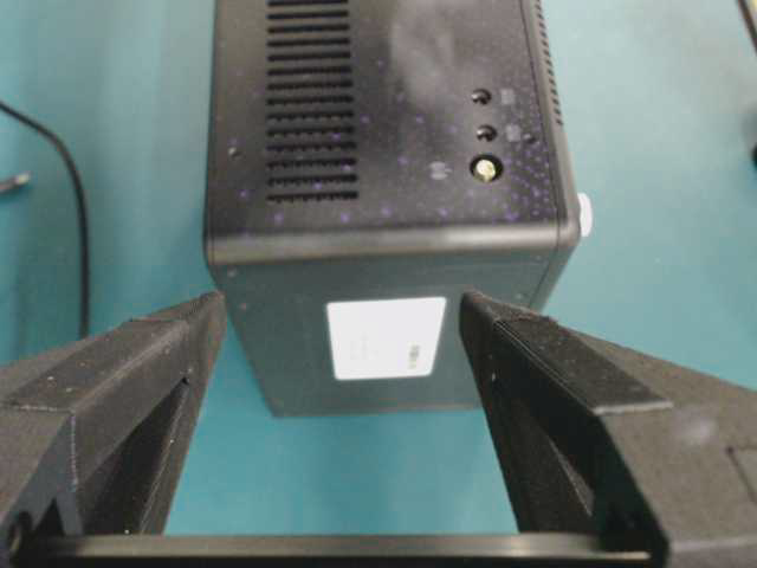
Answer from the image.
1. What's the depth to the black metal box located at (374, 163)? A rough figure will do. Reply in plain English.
Approximately 249 mm.
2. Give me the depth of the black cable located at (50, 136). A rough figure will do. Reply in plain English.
The black cable located at (50, 136) sits about 501 mm away.
